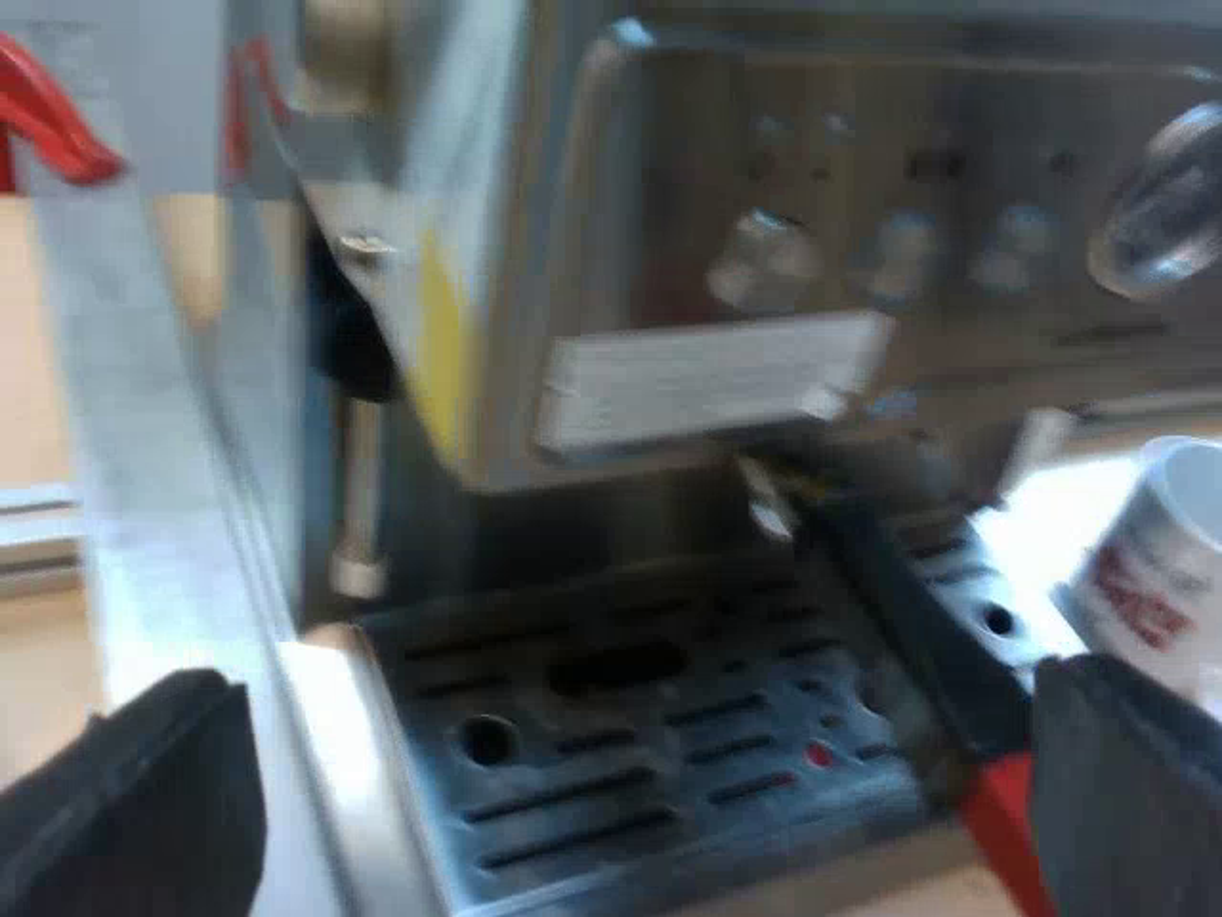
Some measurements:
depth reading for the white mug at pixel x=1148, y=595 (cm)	50.4
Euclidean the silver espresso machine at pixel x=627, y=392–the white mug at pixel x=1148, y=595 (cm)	38.0
